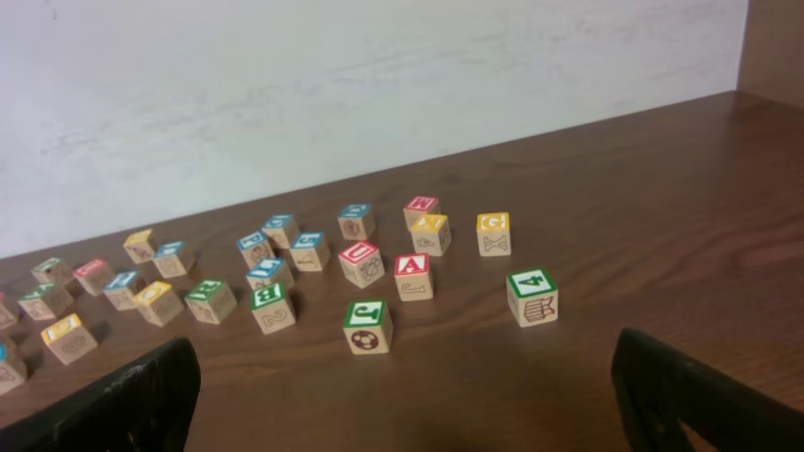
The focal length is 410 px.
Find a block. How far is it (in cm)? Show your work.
Location: (532, 286)
Edges: (528, 271), (538, 324)
Size in pixels = √((538 − 528)² + (324 − 271)²) = 54 px
True size ≈ 4.1 cm
Depth = focal length × true size ÷ size in pixels = 410 × 4.1 ÷ 54 = 31.1 cm
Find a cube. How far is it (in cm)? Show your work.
Location: (271, 308)
Edges: (263, 287), (280, 329)
Size in pixels = √((280 − 263)² + (329 − 287)²) = 45 px
True size ≈ 4.1 cm
Depth = focal length × true size ÷ size in pixels = 410 × 4.1 ÷ 45 = 37.4 cm
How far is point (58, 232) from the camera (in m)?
0.630
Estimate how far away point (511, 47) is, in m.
0.564
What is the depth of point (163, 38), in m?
0.514
